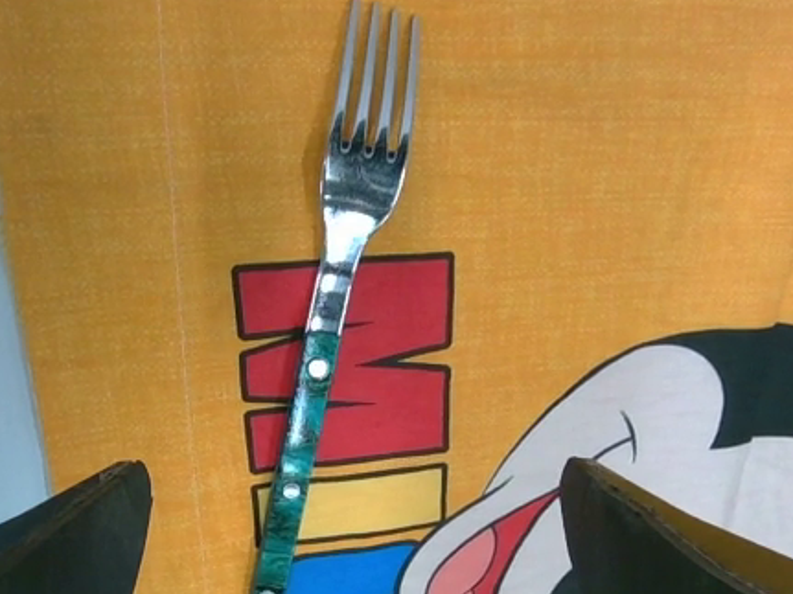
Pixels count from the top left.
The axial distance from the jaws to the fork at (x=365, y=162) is 10.7cm.
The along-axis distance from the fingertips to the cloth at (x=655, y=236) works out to 12.9cm.
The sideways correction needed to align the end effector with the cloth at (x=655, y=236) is 11.0cm right.
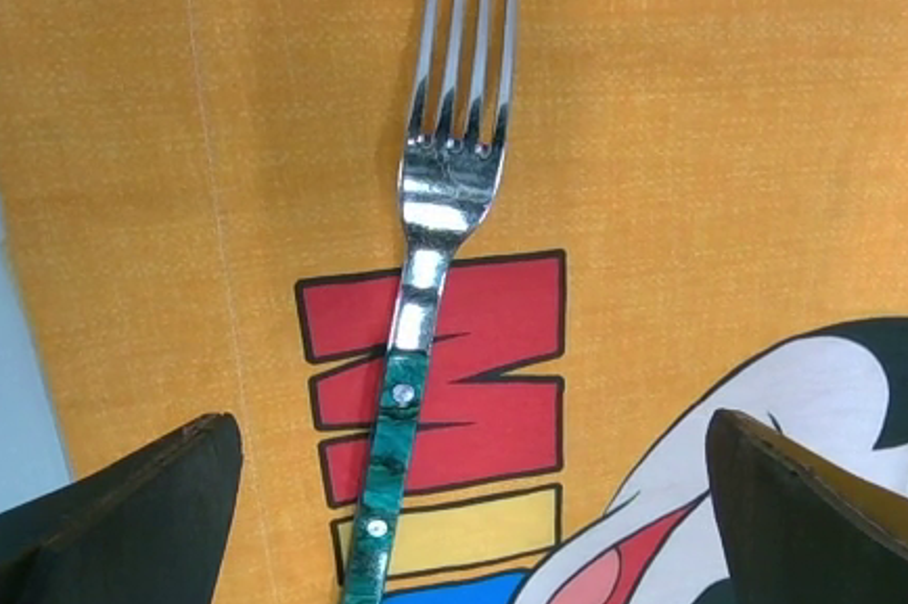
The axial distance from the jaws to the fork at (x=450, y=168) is 7.6cm.
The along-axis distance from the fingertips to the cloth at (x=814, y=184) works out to 10.6cm.
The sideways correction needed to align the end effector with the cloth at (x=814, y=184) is 10.1cm right.
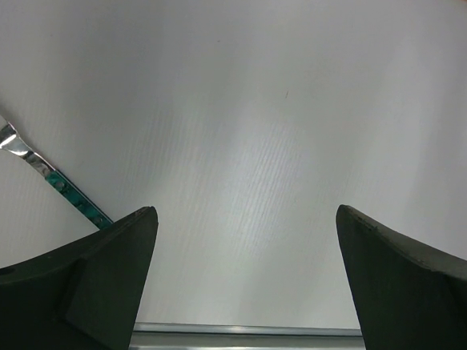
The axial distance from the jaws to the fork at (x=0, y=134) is 10.0cm.
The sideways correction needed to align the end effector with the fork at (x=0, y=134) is 19.8cm left.
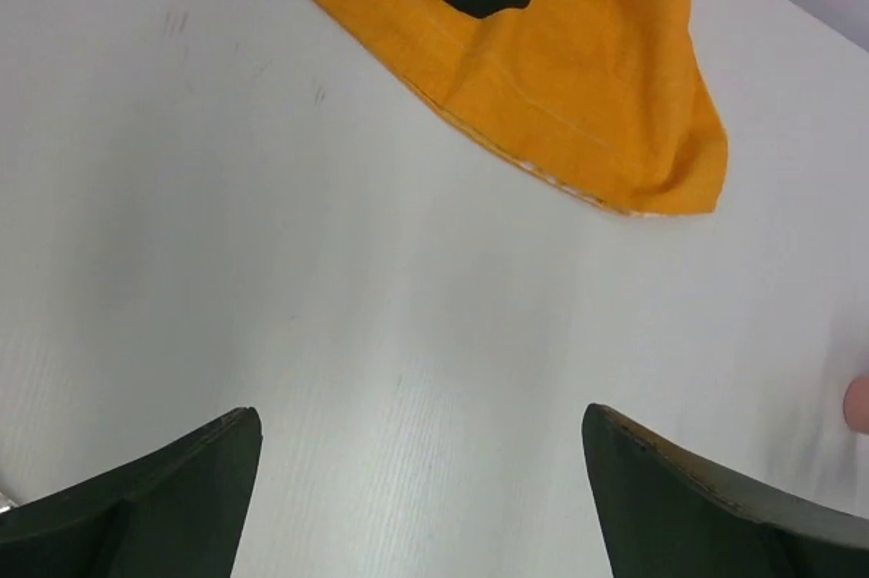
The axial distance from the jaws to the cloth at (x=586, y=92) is 36.1cm.
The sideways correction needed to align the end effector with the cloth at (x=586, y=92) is 13.1cm right.
